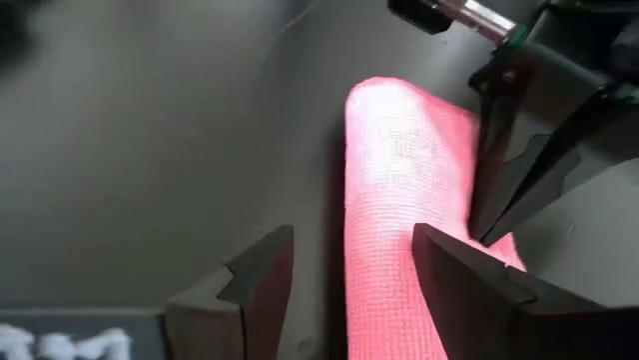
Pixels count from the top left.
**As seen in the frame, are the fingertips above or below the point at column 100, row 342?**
above

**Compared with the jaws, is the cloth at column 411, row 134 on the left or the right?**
right

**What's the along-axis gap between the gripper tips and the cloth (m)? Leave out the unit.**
0.042

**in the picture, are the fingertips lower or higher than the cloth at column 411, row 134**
lower

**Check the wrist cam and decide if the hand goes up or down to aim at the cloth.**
up

